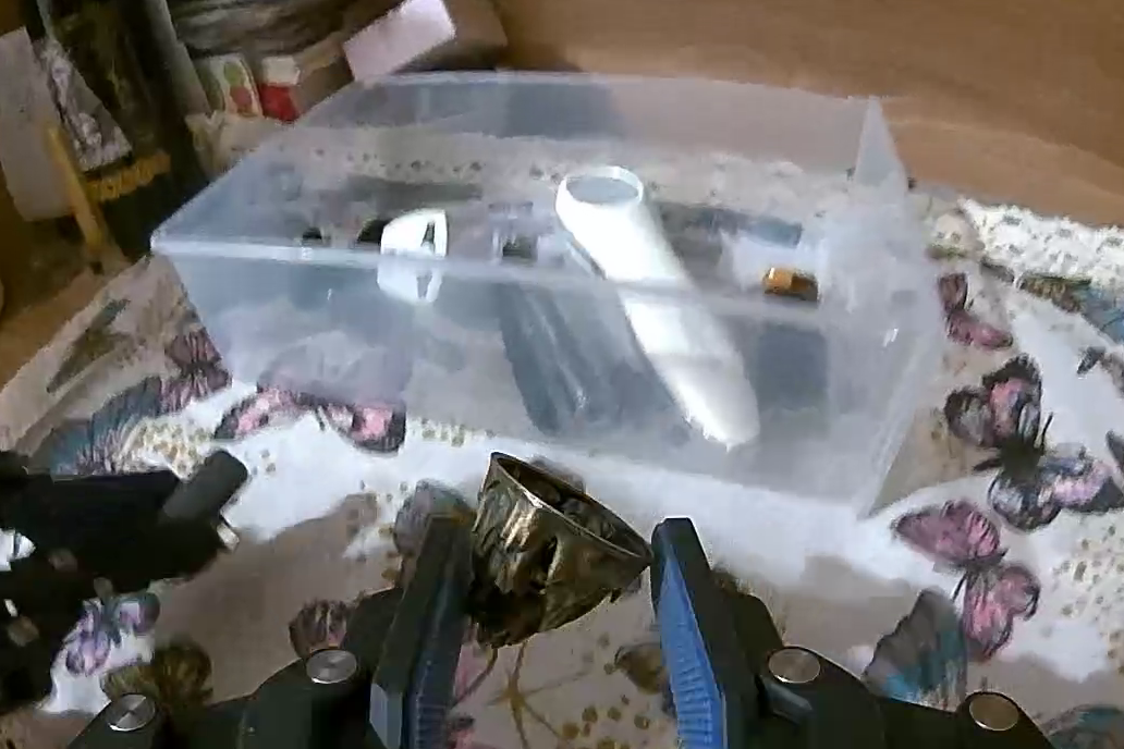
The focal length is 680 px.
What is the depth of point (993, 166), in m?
0.328
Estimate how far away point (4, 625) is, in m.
0.097
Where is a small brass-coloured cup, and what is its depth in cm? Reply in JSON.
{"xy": [551, 553], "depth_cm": 10.5}
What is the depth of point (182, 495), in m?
0.174
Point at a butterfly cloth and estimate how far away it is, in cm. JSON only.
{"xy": [1116, 528], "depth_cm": 16.7}
